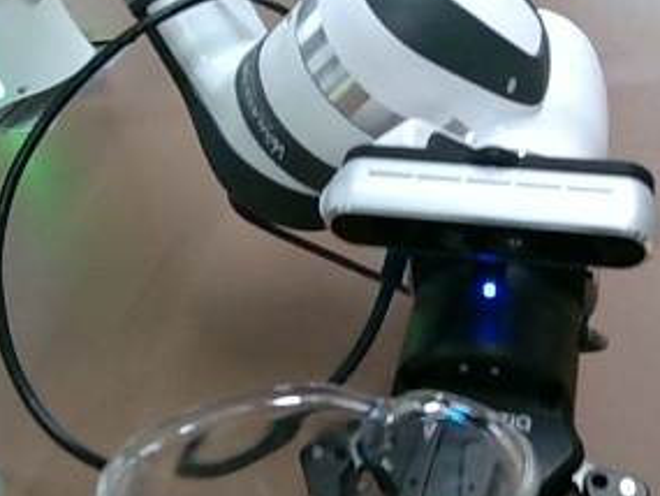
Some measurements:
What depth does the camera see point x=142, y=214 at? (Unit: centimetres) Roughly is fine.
Maybe 71 centimetres.
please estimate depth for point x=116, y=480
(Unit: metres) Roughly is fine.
About 0.13 metres.
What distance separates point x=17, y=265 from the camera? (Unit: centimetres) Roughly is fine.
69 centimetres.
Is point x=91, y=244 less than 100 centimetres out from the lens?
Yes.
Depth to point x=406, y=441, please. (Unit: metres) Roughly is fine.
0.15 metres.
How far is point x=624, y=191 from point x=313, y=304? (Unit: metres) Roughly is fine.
Just about 0.30 metres.
